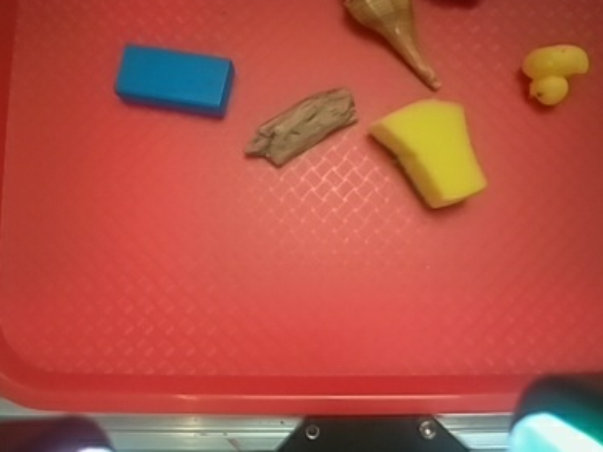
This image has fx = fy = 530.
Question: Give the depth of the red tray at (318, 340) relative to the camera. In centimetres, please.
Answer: Measured from the camera, the red tray at (318, 340) is 28.3 centimeters away.

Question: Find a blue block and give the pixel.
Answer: (172, 80)

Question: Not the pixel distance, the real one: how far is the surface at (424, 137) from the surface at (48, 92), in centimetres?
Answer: Straight-line distance, the surface at (424, 137) to the surface at (48, 92): 21.4 centimeters.

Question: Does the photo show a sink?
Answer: no

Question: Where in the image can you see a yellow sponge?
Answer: (428, 153)

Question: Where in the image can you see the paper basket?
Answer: I can't spot any paper basket.

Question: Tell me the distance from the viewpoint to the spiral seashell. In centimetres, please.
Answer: The spiral seashell has a depth from the camera of 29.3 centimeters.

